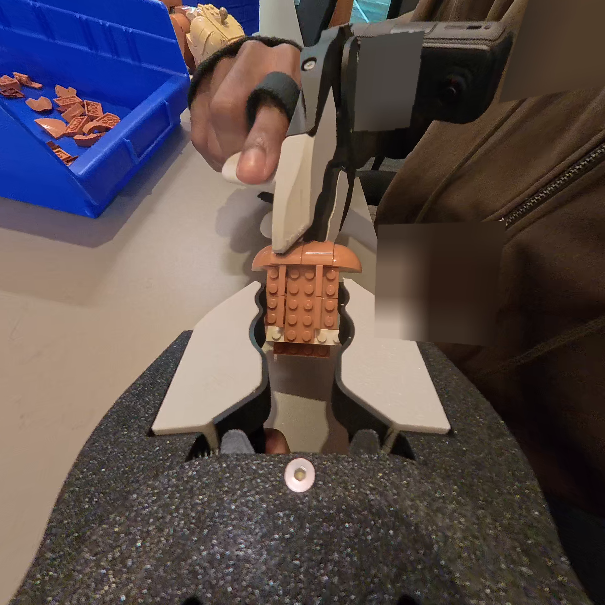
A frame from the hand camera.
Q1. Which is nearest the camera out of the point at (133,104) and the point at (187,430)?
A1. The point at (187,430).

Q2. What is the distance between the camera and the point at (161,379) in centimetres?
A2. 7.4 centimeters.

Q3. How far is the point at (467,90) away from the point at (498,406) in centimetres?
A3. 24.2 centimeters.

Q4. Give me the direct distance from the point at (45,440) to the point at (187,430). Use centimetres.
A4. 15.7 centimeters.

